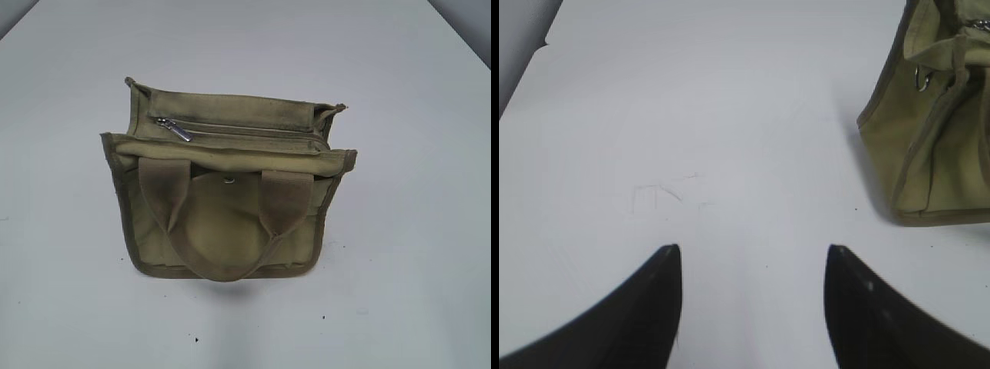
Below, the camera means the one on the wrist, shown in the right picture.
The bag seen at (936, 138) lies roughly 302 millimeters from the fingertips.
